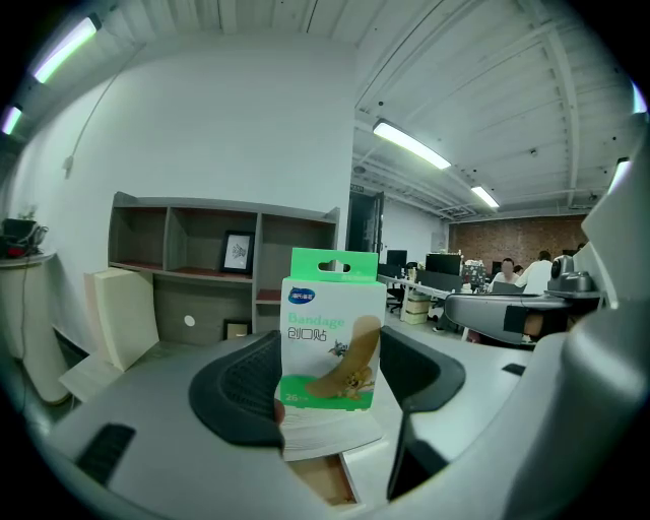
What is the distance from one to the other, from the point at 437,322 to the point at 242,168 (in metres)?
3.583

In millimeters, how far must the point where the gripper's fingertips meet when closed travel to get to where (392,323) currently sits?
2907

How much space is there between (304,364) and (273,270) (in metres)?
0.528

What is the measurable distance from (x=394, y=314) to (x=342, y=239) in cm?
295.6

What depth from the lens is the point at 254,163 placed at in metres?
0.517

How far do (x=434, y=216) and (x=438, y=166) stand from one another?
10.333 feet

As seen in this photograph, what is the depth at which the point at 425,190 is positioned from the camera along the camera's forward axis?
2835 mm

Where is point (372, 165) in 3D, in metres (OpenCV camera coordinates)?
(0.787, -1.581, 2.333)

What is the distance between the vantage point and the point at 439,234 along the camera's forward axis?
165.19 inches

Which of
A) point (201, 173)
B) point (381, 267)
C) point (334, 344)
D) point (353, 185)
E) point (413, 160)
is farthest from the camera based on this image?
point (381, 267)

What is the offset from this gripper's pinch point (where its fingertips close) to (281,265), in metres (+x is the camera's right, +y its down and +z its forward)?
(-0.179, -0.022, 0.471)

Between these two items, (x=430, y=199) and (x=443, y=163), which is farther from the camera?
(x=430, y=199)

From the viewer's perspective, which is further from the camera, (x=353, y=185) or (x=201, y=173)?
(x=353, y=185)

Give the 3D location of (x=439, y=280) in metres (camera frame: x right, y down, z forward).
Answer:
(1.692, 0.350, 1.984)

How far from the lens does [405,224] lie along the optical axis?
3.760 metres

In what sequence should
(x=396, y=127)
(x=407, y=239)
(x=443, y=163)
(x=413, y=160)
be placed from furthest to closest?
1. (x=407, y=239)
2. (x=413, y=160)
3. (x=443, y=163)
4. (x=396, y=127)

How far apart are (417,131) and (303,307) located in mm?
2538

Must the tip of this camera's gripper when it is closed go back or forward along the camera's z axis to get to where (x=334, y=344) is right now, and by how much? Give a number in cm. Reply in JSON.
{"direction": "back", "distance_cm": 2.8}

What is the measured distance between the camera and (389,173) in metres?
2.498

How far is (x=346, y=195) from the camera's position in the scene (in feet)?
2.129

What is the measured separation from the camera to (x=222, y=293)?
1.701 feet

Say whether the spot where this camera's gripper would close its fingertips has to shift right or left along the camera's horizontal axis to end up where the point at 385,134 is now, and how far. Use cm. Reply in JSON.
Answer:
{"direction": "right", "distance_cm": 60.0}

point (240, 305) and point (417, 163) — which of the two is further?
point (417, 163)

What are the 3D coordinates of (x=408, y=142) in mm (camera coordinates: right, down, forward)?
(888, -1236, 1305)

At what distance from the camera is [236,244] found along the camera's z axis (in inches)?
20.12

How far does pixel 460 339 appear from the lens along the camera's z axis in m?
1.764

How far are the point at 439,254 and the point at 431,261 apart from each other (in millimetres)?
189
